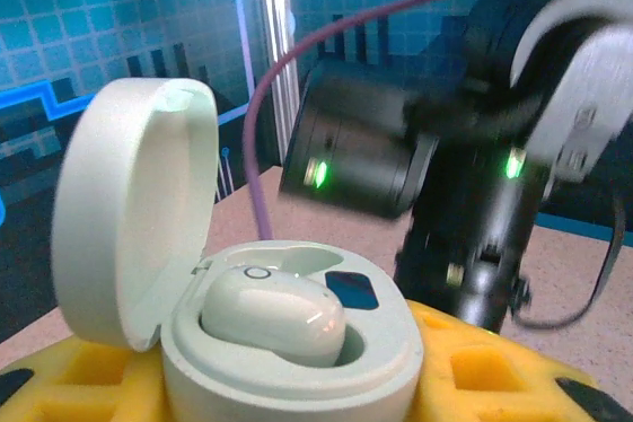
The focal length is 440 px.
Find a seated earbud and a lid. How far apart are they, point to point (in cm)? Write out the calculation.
Seated earbud: at (283, 314), depth ≈ 5.8 cm
Lid: at (100, 238), depth ≈ 4.7 cm
Offset in the image plane ≈ 2.3 cm
Depth offset = 5.8 - 4.7 = 1.1 cm
Total distance = √(offset in the image plane² + depth offset²) = √(2.3² + 1.1²) = 2.5 cm
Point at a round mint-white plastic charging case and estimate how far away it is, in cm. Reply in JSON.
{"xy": [133, 275], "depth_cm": 6.8}
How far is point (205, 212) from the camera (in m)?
0.097
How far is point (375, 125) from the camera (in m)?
0.193
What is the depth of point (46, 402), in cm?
5.4
